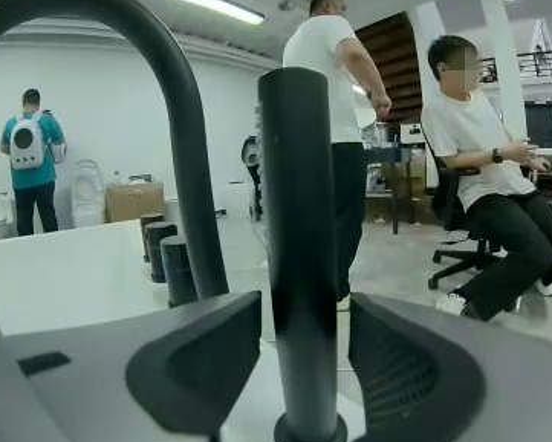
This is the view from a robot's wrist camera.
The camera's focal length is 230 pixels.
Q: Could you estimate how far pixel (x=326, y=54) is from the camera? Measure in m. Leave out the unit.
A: 0.799
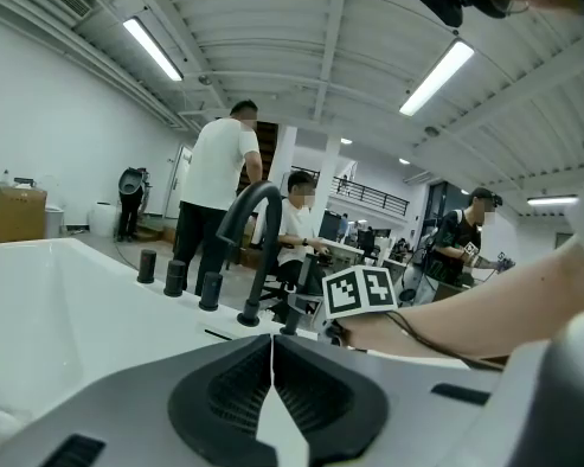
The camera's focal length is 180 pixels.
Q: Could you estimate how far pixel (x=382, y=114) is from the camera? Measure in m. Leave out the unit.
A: 2.476
